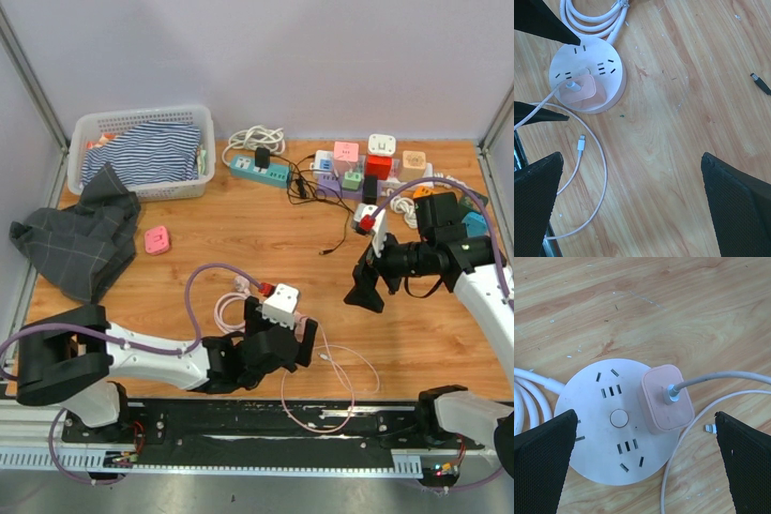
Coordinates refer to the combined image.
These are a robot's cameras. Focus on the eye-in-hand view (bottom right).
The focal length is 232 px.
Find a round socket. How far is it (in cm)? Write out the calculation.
Position in the image: (615, 418)
Edge pixels: (586, 367), (640, 480)
Size in pixels = √((640 − 586)² + (480 − 367)²) = 125 px
True size ≈ 9.8 cm
Depth = focal length × true size / size in pixels = 232 × 9.8 / 125 = 18.2 cm
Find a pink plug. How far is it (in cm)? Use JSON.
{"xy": [666, 398], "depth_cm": 13.9}
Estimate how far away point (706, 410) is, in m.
0.220
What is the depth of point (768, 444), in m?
0.093
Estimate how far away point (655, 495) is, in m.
0.200
